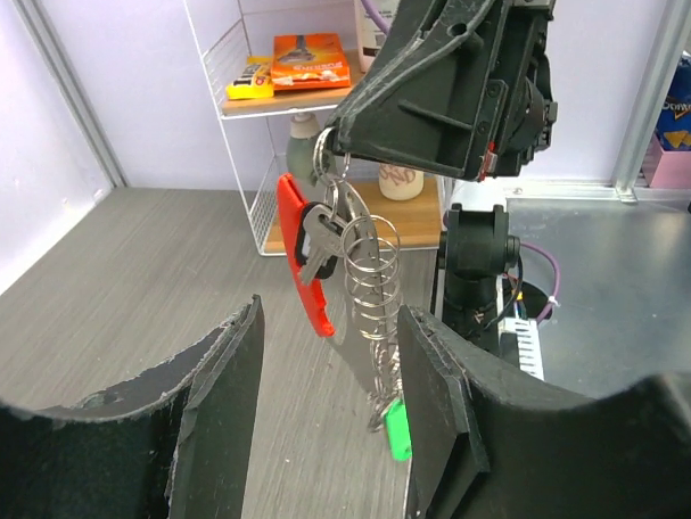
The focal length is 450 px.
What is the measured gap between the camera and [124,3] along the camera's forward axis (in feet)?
2.422

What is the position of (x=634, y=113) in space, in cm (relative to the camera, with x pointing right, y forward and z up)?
(44.4, 68.1, 22.5)

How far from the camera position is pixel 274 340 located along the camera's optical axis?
0.596 metres

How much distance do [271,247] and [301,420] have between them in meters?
0.313

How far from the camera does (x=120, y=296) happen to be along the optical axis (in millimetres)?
698

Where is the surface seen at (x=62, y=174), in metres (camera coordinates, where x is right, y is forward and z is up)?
(-0.557, 0.869, 0.167)

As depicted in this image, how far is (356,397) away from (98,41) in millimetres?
765

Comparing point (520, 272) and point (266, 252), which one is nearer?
point (520, 272)

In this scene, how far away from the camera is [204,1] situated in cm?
70.4

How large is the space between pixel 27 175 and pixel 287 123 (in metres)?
0.480

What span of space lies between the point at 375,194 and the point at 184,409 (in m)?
0.755

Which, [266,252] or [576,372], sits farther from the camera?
[266,252]

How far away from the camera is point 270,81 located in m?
0.586

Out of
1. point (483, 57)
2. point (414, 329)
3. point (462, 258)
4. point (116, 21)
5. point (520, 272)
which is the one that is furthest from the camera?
point (116, 21)

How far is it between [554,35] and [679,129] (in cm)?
23.9

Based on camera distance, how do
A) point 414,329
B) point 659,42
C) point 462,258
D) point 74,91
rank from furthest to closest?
point 74,91, point 659,42, point 462,258, point 414,329

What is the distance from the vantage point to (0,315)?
2.280 feet

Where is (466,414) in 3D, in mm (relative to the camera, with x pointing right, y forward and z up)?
(20, 73, -25)

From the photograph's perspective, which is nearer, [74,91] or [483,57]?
[483,57]

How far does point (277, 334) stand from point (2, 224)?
0.545 meters

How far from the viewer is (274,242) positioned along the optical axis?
737mm

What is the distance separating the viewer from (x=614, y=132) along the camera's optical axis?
2.341ft

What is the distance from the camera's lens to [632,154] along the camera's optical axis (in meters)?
0.714
